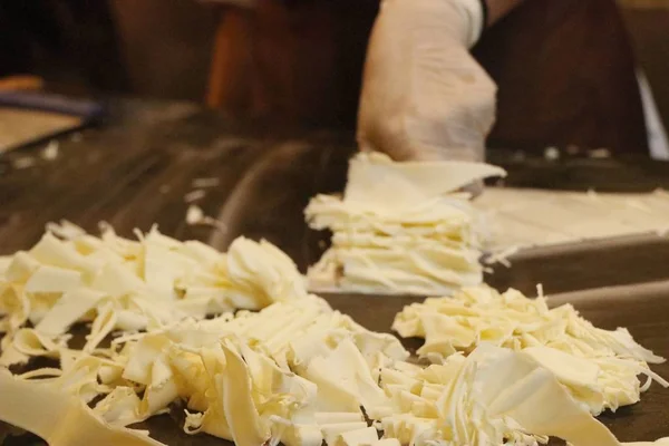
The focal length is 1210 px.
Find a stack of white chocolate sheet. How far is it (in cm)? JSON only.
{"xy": [401, 228], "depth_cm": 75.3}
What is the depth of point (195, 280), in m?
0.728
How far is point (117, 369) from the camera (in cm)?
64.4
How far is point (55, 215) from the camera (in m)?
0.891
